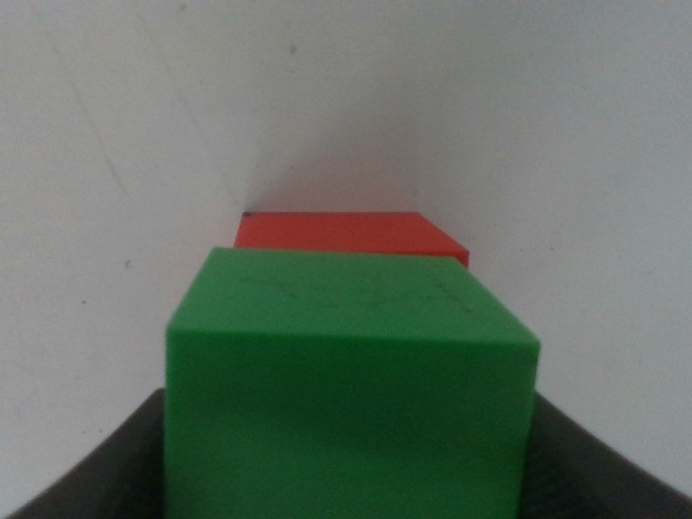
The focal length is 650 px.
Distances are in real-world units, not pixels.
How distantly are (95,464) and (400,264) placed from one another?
0.074 meters

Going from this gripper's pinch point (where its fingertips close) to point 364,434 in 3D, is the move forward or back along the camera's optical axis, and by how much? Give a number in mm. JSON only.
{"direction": "back", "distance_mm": 23}

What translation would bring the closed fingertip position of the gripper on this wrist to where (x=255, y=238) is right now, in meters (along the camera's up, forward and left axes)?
(0.034, 0.035, 0.020)

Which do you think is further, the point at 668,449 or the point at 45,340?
the point at 668,449

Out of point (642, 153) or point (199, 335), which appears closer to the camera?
point (199, 335)

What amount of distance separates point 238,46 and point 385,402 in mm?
111

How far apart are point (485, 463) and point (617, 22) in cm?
13.1

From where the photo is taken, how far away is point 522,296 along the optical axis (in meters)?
0.189

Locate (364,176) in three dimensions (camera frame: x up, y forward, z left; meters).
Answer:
(0.023, 0.178, -0.005)

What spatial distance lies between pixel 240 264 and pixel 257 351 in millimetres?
37

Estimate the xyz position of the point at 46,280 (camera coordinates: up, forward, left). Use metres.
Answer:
(-0.006, 0.177, 0.082)

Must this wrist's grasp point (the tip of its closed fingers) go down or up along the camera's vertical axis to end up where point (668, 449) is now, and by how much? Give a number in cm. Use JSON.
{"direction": "down", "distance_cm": 2.9}

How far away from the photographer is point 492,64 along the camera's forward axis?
0.175 metres

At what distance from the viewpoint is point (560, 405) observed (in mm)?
198

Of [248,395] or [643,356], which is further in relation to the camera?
[643,356]

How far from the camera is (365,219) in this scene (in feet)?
0.565

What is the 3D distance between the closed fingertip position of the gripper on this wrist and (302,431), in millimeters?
25

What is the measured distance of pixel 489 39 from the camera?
0.173 m

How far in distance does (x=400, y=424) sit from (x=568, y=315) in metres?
0.111

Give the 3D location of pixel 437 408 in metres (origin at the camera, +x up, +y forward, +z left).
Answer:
(-0.022, 0.097, -0.013)

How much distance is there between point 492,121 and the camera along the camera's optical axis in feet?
0.583

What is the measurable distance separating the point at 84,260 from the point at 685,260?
16.9 centimetres

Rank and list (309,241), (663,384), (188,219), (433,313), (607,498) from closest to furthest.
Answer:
(607,498), (433,313), (309,241), (188,219), (663,384)

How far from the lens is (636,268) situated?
190 mm

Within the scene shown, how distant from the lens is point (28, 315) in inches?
7.03

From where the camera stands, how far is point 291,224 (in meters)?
0.166

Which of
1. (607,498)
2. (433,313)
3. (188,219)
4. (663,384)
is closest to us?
(607,498)
